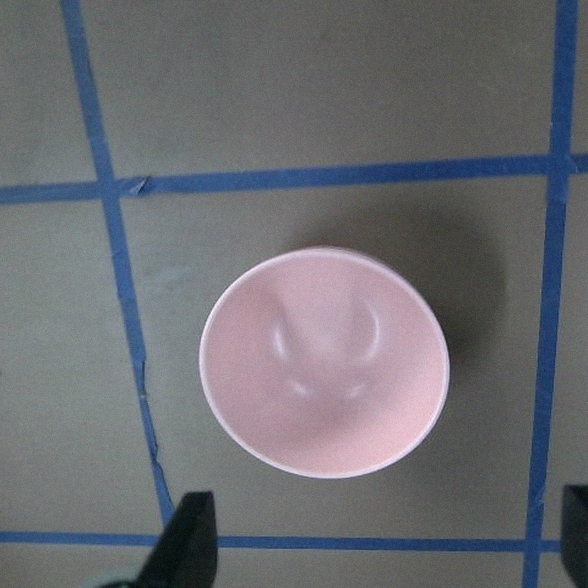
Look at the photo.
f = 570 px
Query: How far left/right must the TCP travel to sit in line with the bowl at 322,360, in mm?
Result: 25 millimeters to the left
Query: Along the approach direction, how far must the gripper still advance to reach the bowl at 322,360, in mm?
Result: 165 millimeters
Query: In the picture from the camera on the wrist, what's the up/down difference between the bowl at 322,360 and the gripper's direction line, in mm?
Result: 4 millimeters up
